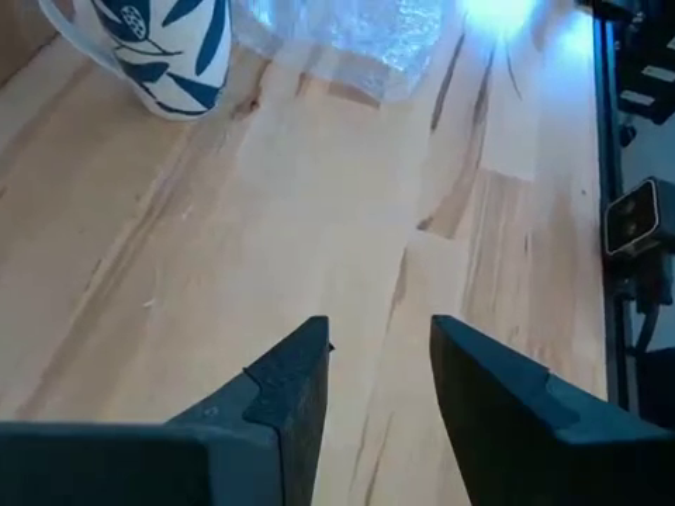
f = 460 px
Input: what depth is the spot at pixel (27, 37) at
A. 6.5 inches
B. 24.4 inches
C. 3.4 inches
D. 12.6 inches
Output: D
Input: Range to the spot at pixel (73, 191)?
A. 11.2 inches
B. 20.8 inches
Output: A
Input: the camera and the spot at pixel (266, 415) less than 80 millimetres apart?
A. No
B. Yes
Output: B
